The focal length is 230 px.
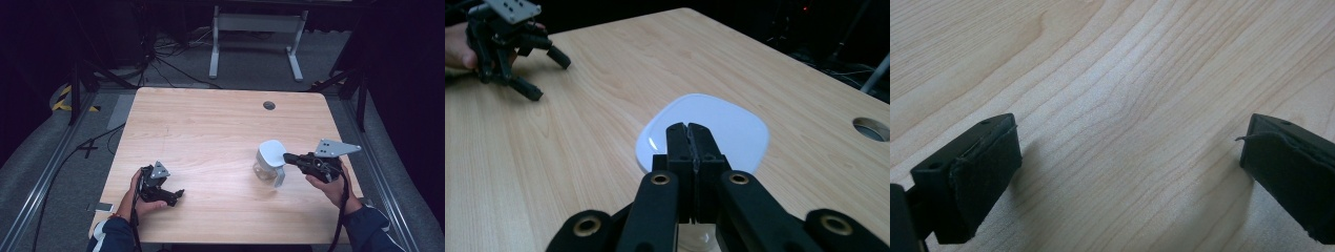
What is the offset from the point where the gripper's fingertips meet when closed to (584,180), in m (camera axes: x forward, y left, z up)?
(0.142, 0.102, -0.055)

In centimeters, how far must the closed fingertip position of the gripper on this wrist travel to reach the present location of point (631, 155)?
18.0

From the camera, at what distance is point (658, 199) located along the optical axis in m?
0.063

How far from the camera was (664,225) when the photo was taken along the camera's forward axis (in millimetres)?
54

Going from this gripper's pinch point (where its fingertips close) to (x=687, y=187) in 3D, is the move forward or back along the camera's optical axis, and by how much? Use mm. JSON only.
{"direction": "back", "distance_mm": 31}

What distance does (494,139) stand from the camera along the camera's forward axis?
29.1 centimetres

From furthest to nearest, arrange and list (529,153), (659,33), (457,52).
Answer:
(659,33) > (457,52) > (529,153)

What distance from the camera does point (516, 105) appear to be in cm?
34.1

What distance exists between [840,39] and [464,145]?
2.152m

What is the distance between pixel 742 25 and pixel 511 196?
1689 mm

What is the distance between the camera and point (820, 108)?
356 mm

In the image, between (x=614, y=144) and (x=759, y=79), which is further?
(x=759, y=79)

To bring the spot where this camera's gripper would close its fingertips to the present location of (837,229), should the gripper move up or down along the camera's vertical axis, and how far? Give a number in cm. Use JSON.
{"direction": "down", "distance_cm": 1.8}

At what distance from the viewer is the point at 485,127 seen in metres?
0.306

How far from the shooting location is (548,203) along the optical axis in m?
0.234

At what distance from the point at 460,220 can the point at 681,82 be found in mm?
332

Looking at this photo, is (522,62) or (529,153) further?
(522,62)

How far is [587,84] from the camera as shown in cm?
38.4

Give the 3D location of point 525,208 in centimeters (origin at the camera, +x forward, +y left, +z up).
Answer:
(22.9, 14.4, -8.4)

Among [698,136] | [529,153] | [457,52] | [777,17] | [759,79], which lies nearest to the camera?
[698,136]

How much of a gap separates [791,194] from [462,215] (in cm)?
33.9

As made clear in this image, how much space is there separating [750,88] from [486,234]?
39.5cm

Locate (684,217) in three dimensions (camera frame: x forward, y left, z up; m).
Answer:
(0.082, -0.006, -0.033)

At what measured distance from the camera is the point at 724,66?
0.440 metres

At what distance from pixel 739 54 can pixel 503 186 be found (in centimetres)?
45.5

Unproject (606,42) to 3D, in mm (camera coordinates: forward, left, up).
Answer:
(496, 133, 182)

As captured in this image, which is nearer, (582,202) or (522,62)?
(582,202)
